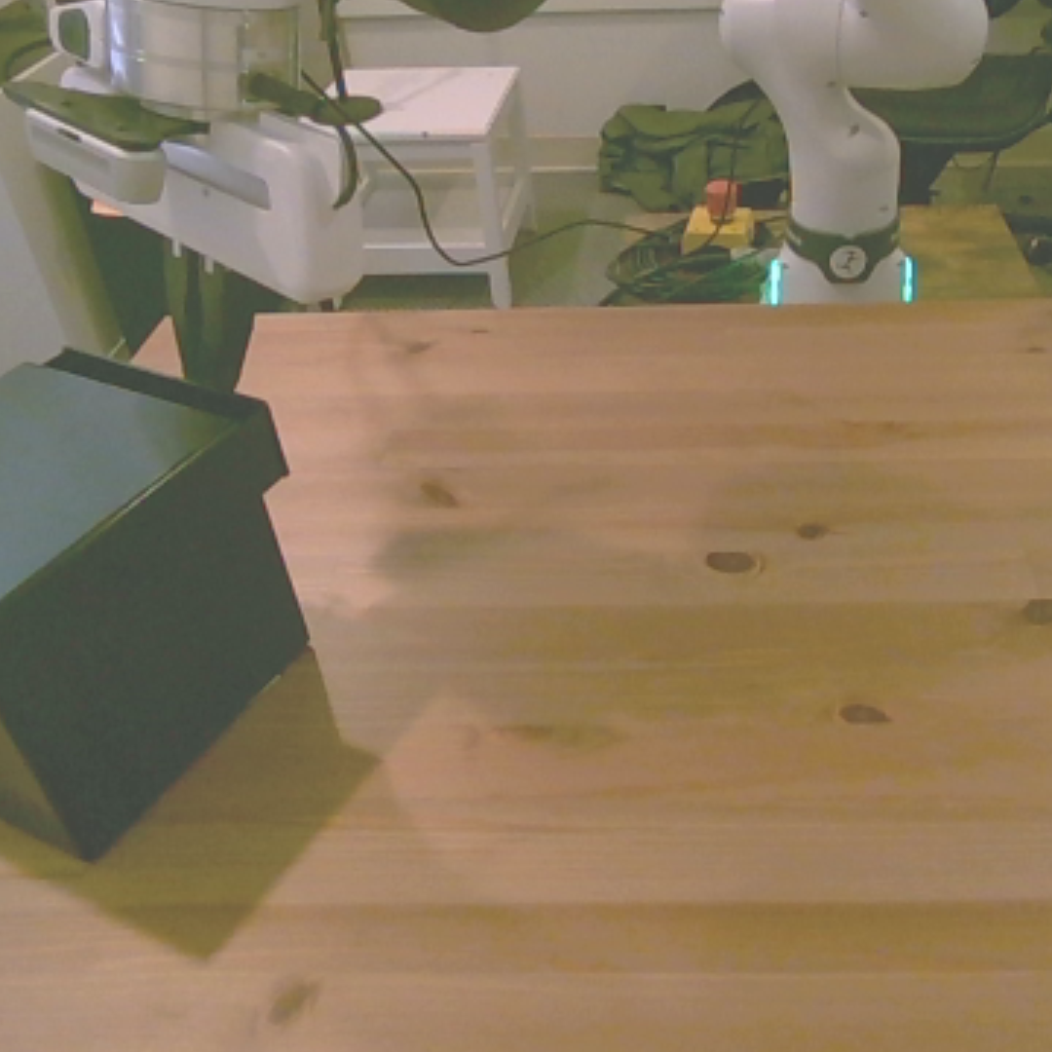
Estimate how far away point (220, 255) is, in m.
0.559
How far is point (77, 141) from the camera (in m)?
0.599
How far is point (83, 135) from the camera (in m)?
0.595
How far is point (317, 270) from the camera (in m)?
0.528
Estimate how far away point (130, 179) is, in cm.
58.2
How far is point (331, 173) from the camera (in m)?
0.518
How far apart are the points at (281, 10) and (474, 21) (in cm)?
8.7
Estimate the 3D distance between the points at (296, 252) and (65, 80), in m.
0.174
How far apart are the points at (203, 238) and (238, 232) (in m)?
0.029
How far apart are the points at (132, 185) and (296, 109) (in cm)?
12.3
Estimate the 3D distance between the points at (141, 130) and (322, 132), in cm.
12.2
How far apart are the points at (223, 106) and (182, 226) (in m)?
0.074
